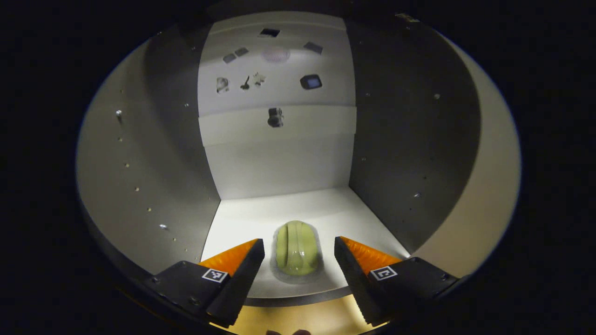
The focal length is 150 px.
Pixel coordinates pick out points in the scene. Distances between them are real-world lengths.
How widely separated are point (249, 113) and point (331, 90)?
0.191 metres

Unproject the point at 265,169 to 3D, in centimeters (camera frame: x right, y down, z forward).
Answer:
(-7.2, -0.1, 34.3)

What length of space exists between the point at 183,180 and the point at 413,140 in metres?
0.372

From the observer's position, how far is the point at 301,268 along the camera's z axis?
0.517 feet

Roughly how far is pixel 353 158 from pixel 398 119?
185 millimetres

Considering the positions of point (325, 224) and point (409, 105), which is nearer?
point (409, 105)

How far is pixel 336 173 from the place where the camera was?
15.22 inches

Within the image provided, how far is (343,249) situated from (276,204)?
25.1 centimetres

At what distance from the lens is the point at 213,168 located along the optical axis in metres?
0.313

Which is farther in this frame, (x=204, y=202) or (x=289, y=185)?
(x=289, y=185)

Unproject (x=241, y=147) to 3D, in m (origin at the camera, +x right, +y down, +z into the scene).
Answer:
(-0.120, -0.055, 0.307)

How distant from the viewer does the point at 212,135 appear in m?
0.278

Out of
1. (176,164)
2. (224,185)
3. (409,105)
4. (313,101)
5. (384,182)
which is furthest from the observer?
(224,185)

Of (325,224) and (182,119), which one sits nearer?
(182,119)

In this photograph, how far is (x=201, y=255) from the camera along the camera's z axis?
0.609ft

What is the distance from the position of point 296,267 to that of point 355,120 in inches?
14.16

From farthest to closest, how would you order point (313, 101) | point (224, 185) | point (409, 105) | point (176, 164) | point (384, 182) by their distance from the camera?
point (224, 185) > point (313, 101) > point (384, 182) > point (176, 164) > point (409, 105)

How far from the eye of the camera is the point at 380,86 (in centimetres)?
20.2

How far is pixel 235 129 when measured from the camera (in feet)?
0.942

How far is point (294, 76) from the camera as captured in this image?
264 millimetres

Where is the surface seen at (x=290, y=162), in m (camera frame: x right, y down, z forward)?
(-0.014, -0.019, 0.347)

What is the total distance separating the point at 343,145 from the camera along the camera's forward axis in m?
0.352

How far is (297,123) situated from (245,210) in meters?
0.255
